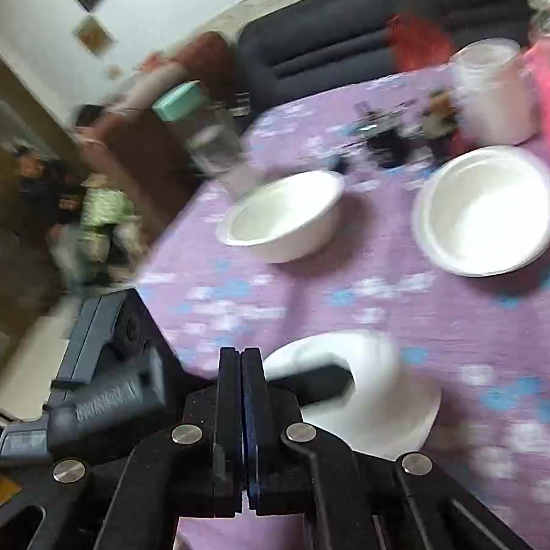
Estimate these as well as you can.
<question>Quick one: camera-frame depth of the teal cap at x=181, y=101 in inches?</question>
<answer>About 19.3 inches from the camera.</answer>
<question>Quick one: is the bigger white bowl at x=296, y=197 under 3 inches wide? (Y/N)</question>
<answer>N</answer>
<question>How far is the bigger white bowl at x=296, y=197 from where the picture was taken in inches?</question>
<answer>Approximately 18.2 inches.</answer>
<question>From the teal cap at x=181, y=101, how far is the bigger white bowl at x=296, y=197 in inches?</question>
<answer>It's about 8.3 inches.</answer>
